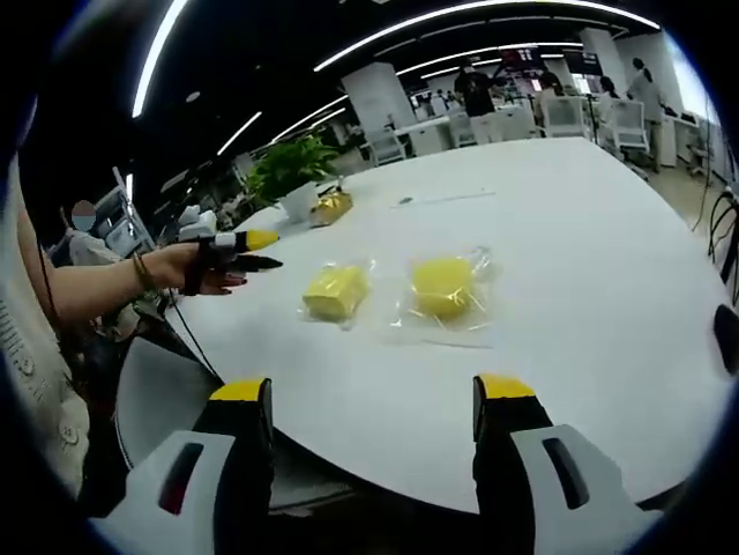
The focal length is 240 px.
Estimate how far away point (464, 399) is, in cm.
19.6
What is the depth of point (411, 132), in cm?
287.4
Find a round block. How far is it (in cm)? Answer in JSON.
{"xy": [442, 286], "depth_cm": 28.1}
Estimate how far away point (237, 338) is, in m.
0.44
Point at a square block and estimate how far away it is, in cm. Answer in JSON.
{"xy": [334, 290], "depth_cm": 35.8}
